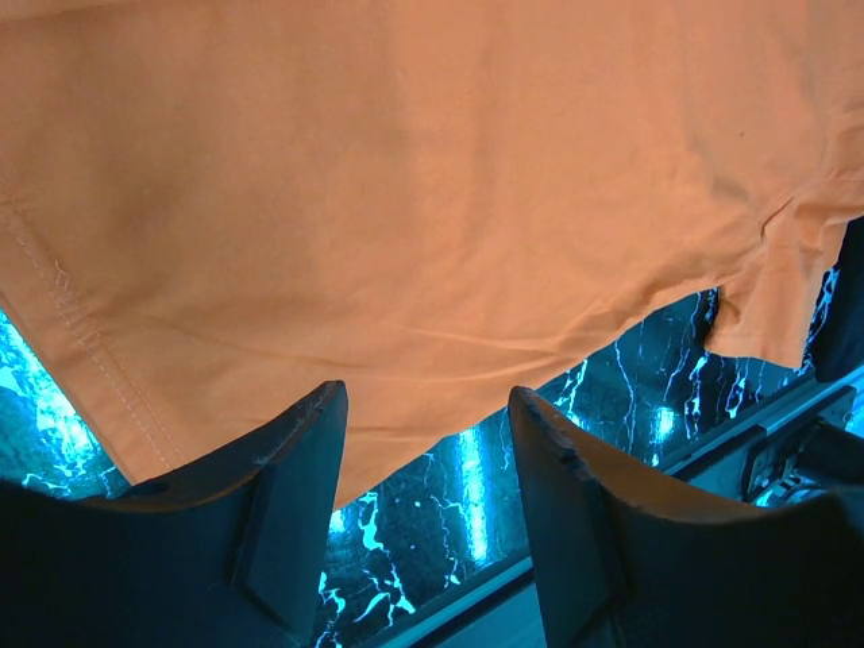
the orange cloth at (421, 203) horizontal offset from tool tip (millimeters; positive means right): -4
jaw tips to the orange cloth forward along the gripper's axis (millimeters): 111
